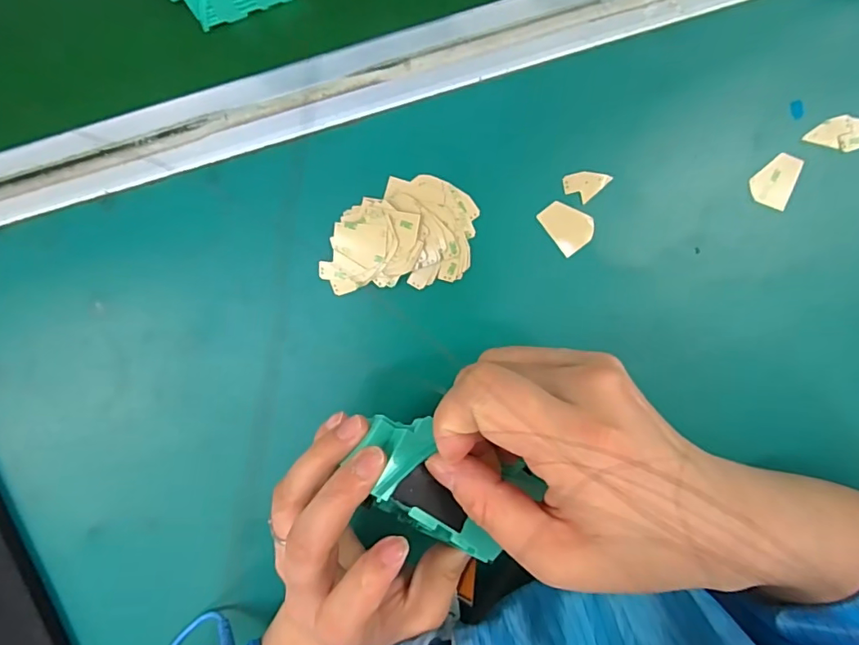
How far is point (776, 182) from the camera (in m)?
0.287
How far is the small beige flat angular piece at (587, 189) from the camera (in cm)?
28.8
